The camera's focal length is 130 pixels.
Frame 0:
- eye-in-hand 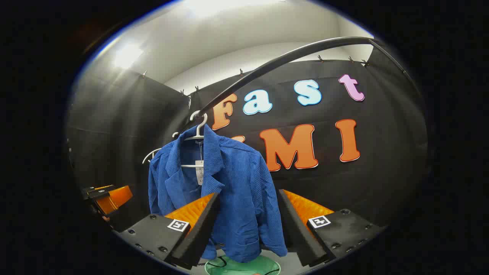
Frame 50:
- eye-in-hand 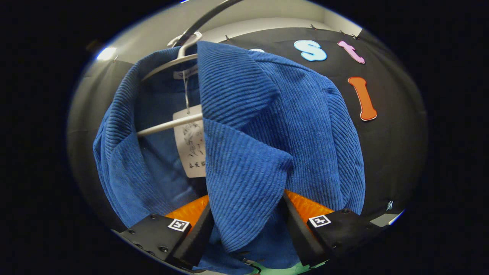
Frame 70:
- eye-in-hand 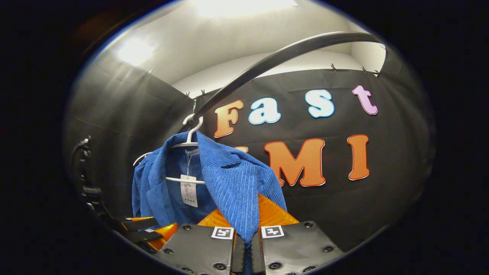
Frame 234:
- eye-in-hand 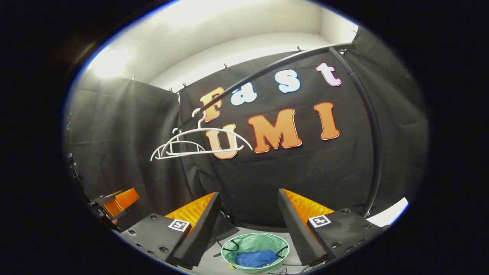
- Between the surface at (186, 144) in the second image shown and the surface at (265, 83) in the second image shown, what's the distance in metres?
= 0.12
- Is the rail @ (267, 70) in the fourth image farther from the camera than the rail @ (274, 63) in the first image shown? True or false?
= true
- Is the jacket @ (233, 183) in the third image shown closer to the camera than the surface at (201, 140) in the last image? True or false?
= true
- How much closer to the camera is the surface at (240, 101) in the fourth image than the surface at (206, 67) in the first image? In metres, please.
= 0.50
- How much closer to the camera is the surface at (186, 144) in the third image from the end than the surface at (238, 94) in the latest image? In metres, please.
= 0.93
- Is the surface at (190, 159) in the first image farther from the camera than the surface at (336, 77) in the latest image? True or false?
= false
